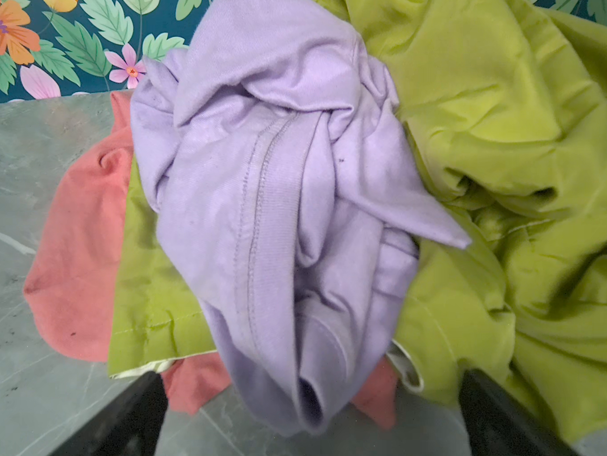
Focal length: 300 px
Query: how far are the fingertips from the lilac cloth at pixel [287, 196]? Tell me briefly.
Result: 3 inches.
Query: Before approaching the olive-green garment at pixel [575, 302], how far must I move horizontally and vertically to be lined up? Tell me briefly.
Result: Move 4 inches to the right and 0 inches up.
